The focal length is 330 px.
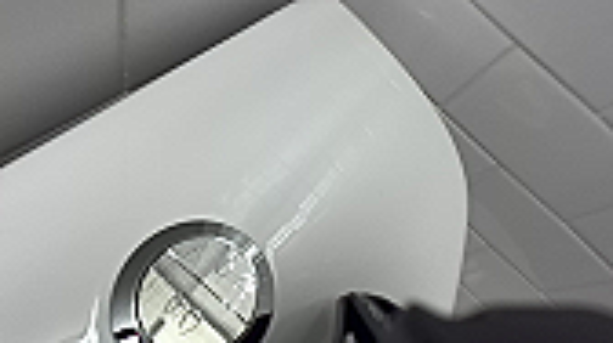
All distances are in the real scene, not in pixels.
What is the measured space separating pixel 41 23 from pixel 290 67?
0.146 meters

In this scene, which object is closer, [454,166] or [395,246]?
[395,246]

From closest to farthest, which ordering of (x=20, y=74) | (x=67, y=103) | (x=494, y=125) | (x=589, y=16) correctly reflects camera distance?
(x=20, y=74), (x=67, y=103), (x=589, y=16), (x=494, y=125)

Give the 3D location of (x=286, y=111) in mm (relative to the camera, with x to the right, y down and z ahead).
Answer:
(-10, -47, 219)

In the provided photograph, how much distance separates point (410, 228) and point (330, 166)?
67 mm

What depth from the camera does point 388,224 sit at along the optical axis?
21.0 cm

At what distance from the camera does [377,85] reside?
26.9 centimetres

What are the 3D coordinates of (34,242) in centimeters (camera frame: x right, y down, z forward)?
(-11.2, 2.6, 13.5)

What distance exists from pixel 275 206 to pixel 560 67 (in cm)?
27.0

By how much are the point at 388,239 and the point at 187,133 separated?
136 millimetres

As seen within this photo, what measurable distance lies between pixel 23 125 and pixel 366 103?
0.212 metres

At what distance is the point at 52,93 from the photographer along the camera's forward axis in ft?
0.519

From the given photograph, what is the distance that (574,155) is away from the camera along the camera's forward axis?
0.301m

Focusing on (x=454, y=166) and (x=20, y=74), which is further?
(x=454, y=166)

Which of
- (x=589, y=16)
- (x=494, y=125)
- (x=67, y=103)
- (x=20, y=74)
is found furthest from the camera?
(x=494, y=125)

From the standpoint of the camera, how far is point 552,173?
1.052 ft

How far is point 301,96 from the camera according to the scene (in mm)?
230

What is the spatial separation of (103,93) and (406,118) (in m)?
0.214

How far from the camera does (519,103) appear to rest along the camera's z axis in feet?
0.999

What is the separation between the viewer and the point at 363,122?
243mm

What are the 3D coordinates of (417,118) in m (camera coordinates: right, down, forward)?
(0.096, -0.052, 0.271)

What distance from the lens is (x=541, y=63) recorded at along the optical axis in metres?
0.278

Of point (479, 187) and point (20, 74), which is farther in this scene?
point (479, 187)
